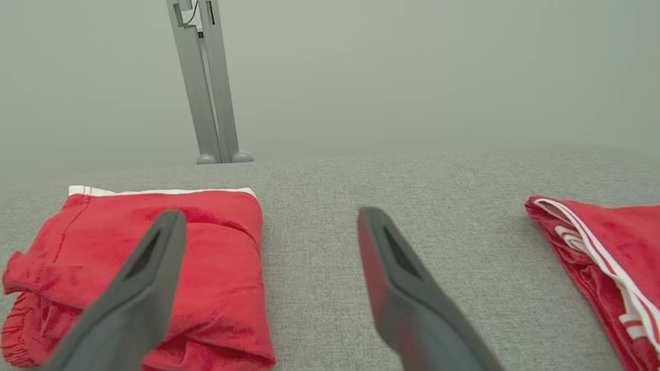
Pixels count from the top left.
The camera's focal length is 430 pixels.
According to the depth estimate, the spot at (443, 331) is 0.077 m from the camera.
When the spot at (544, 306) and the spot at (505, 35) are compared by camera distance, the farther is the spot at (505, 35).
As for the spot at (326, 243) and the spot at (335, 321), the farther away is the spot at (326, 243).
